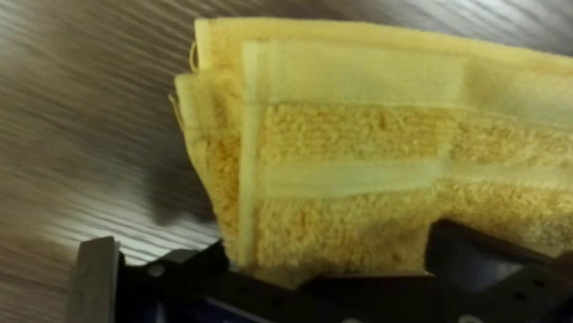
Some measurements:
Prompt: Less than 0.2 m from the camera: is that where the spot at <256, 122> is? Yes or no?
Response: yes

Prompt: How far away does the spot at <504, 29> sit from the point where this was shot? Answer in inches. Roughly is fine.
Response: Estimated at 5 in.

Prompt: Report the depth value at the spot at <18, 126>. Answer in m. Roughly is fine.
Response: Roughly 0.12 m from the viewpoint.

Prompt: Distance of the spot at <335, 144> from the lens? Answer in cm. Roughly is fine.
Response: Roughly 12 cm from the viewpoint.

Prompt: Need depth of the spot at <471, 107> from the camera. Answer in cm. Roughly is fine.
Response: 12 cm.

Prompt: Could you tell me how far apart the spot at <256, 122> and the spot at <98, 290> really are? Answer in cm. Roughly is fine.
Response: Looks like 7 cm.

